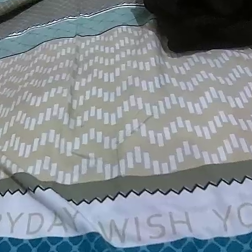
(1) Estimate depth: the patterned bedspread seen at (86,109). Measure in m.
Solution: About 0.304 m from the camera.
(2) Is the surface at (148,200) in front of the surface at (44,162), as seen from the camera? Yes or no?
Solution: Yes.
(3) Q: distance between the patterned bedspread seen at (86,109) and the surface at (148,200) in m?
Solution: Best guess: 0.123 m.
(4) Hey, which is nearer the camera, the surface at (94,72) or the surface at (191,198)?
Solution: The surface at (191,198), it seems.
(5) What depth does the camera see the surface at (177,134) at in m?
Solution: Approximately 0.260 m.
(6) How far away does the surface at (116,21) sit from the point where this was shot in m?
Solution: It's 0.444 m away.
